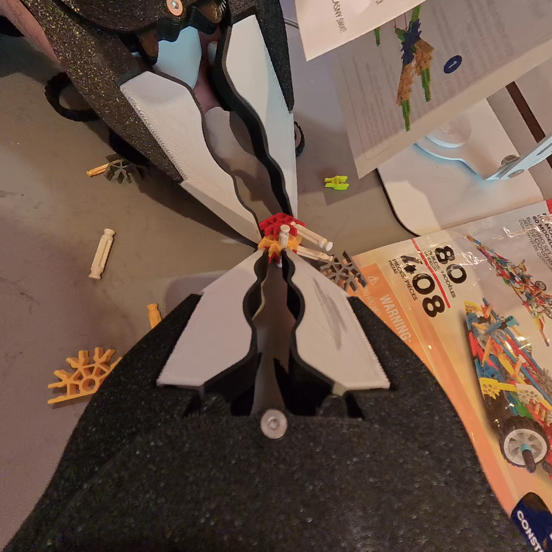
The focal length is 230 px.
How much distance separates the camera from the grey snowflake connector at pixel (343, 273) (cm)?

about 16 centimeters

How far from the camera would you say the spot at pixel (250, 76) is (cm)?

about 11 centimeters

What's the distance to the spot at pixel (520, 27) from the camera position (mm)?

about 91 millimeters

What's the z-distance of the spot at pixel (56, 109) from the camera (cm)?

about 17 centimeters

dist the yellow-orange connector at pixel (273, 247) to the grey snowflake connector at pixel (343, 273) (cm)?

about 5 centimeters

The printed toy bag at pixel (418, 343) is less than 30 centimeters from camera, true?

yes

